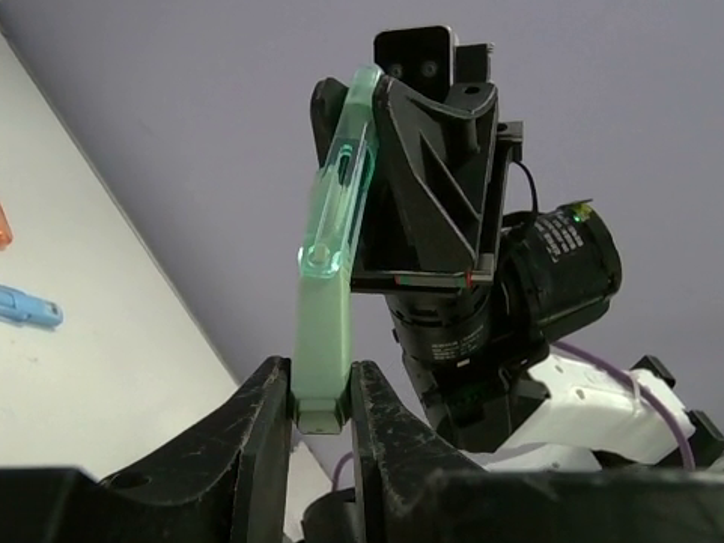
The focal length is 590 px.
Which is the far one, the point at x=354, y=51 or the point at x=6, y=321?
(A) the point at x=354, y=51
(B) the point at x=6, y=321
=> A
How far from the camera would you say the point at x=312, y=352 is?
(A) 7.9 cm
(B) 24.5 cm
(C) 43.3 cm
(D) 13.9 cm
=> D
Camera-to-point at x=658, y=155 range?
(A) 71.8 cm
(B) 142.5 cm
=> A
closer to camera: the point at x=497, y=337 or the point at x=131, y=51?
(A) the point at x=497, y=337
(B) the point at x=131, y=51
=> A
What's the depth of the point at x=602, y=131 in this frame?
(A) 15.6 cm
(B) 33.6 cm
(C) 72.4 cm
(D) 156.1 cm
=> C
